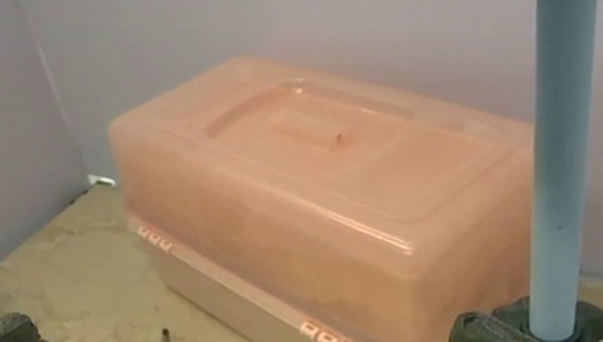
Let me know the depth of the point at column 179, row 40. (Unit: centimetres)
86.4cm.
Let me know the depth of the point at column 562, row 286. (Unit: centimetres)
30.4cm.
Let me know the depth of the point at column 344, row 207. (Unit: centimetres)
51.7cm.
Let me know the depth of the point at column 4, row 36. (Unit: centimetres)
95.4cm.
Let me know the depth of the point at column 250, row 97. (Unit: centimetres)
70.1cm.
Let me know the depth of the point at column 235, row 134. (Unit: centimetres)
64.5cm.
